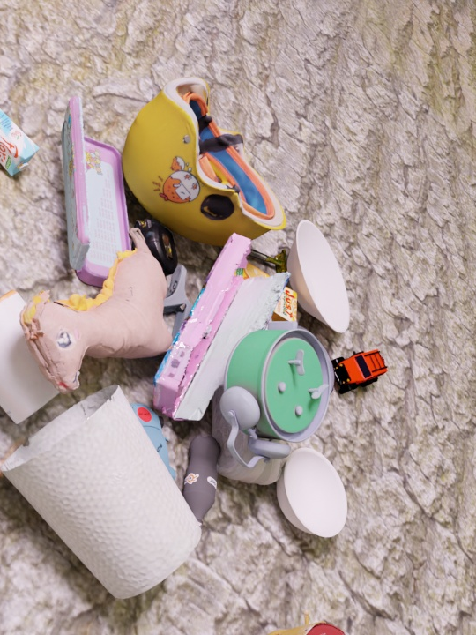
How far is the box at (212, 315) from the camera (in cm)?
94.4
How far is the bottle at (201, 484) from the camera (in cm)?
89.7
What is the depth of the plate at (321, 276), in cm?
119.4
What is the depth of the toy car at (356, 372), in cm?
118.0
